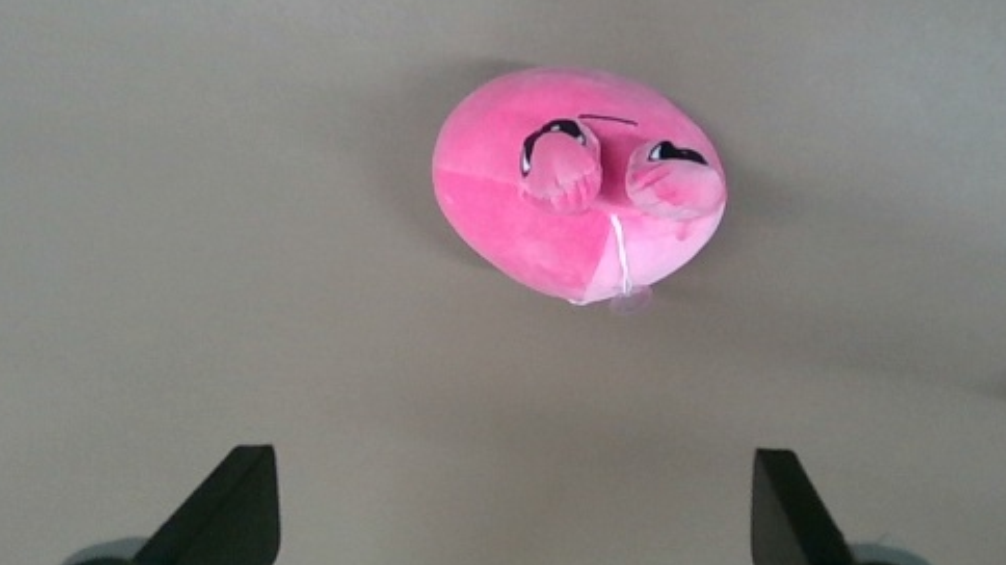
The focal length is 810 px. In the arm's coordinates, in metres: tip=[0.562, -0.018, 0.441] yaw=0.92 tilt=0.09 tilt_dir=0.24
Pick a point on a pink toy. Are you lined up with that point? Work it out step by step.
Pink toy: at (576, 183)
Going straight down, the gripper lands at: (512, 220)
Error right in the picture ≈ 0.033 m
Error up in the picture ≈ 0.030 m
Picture right, in the arm's axes = (cos(yaw), sin(yaw)) = (cos(0.92), sin(0.92)) = (0.606, 0.796)
Picture up, in the arm's axes = (-sin(yaw), cos(yaw)) = (-0.796, 0.606)
Move = error right × picture right + error up × picture up = 0.033 × (0.606, 0.796) + 0.030 × (-0.796, 0.606) = (-0.004, 0.044) m
New position = tip + move = (0.562, -0.018) + (-0.004, 0.044) = (0.558, 0.026) m
Distance to move = √((-0.004)² + 0.044²) = 0.044 m
Lined up (within 0.02 m)? 0.044 ≥ 0.02, so no
